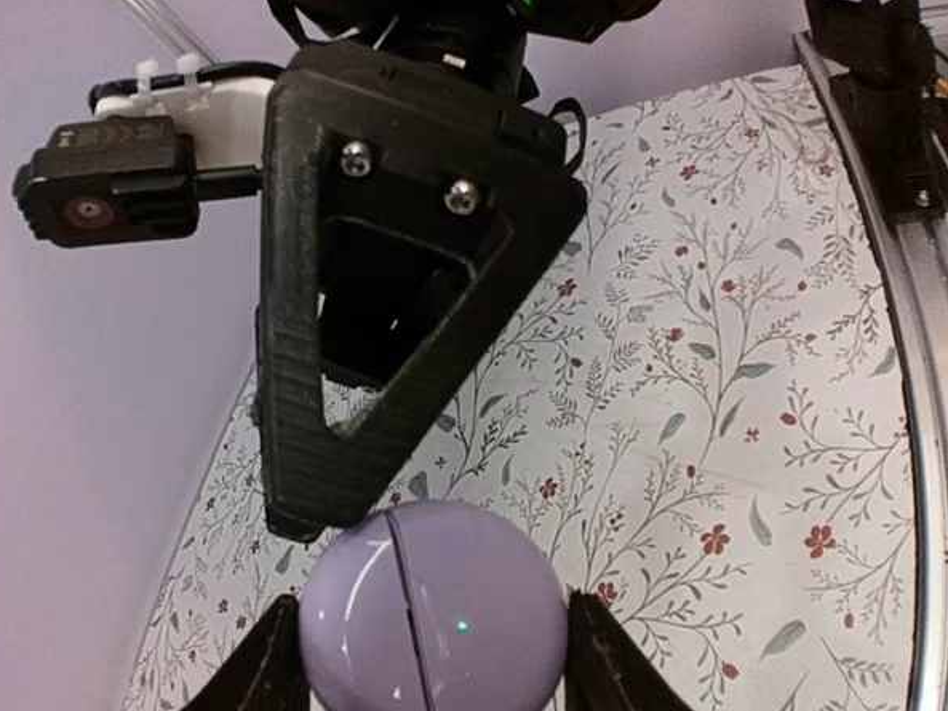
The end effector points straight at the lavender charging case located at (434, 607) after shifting 0 mm to the left and 13 mm up.
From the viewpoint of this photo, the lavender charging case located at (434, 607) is 82 mm away.
